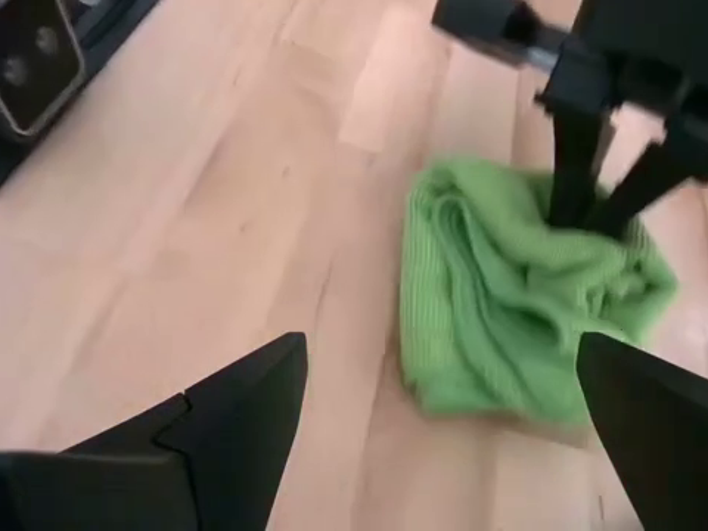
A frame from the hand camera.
Query: Would the bunched green towel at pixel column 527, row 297 remain out ahead of the end effector after it moves 3 cm forward? Return a boolean.
Result: True
Query: Follow the gripper's pointing line: does it get within 3 cm of the bunched green towel? Return a boolean.
Result: False
